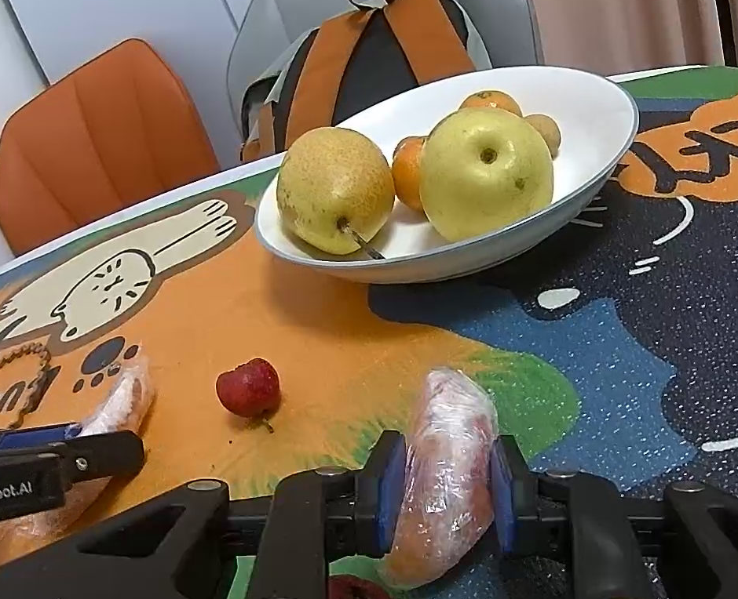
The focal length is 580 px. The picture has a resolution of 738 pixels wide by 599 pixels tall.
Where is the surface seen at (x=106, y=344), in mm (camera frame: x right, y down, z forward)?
(-173, 29, 357)

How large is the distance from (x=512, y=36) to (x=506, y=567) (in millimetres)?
642

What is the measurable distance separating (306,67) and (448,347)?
591 millimetres

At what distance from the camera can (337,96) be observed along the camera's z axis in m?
0.683

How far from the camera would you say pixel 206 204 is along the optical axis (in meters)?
0.474

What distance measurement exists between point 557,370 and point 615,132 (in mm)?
128

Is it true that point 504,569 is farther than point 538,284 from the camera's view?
No

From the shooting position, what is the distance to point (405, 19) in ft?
2.171

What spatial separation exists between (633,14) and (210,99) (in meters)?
1.031

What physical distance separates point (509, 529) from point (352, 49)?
704 millimetres

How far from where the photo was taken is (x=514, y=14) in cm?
62.9

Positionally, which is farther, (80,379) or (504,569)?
(80,379)

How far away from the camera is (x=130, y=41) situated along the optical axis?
0.999 metres

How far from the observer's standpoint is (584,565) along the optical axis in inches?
2.55

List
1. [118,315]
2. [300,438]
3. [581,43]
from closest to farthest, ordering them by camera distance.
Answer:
[300,438]
[118,315]
[581,43]

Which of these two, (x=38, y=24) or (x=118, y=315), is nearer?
(x=118, y=315)

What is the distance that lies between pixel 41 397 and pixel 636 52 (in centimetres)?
147.7

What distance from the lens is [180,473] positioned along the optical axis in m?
0.236

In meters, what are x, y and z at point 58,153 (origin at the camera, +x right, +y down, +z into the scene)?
(-0.631, -0.289, 1.033)

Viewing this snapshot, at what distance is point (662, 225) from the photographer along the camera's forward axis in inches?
9.41

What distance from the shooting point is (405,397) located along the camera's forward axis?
0.726ft

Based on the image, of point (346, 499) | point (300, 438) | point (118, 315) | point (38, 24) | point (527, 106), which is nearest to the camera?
point (346, 499)

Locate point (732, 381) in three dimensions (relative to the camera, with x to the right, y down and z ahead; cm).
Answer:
(11.9, 2.7, 16.5)
